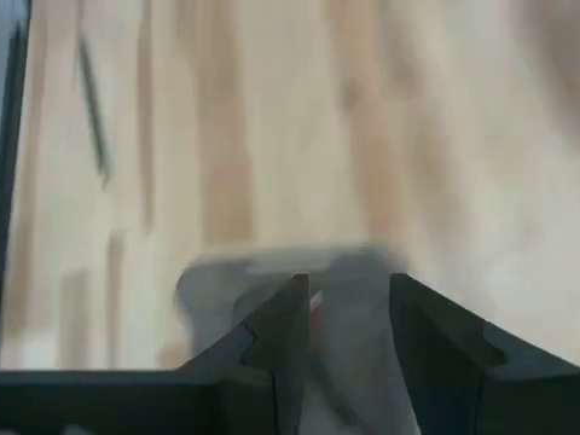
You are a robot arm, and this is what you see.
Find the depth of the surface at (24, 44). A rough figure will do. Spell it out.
forty-four centimetres
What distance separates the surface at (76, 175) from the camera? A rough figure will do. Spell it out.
thirty-eight centimetres
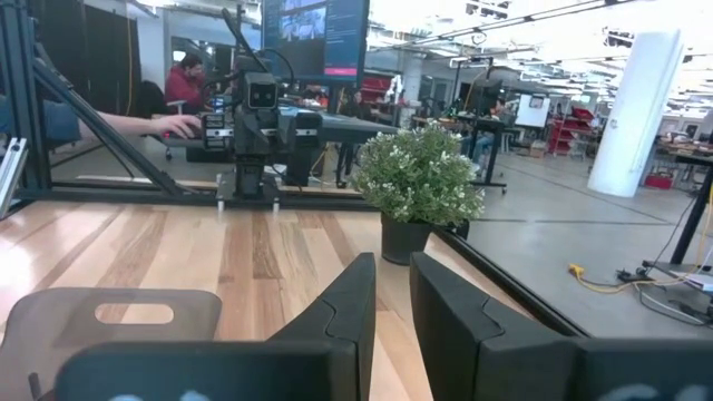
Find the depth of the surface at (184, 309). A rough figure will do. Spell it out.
thirty centimetres
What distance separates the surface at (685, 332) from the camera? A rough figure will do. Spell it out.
two hundred thirteen centimetres
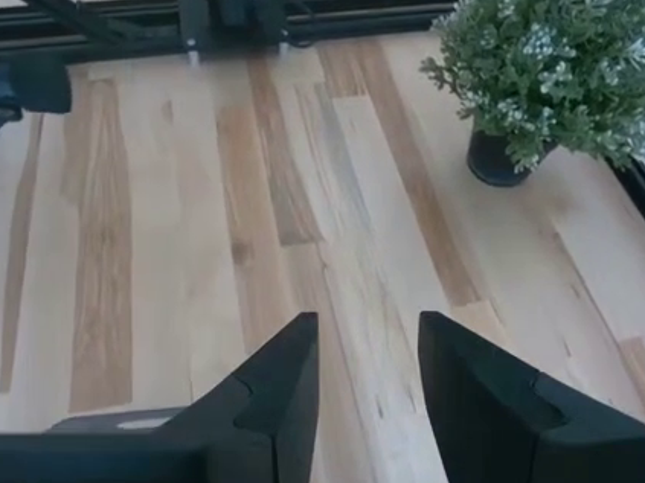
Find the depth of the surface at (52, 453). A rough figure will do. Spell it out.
four centimetres
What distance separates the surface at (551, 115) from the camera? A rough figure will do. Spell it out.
thirty-seven centimetres
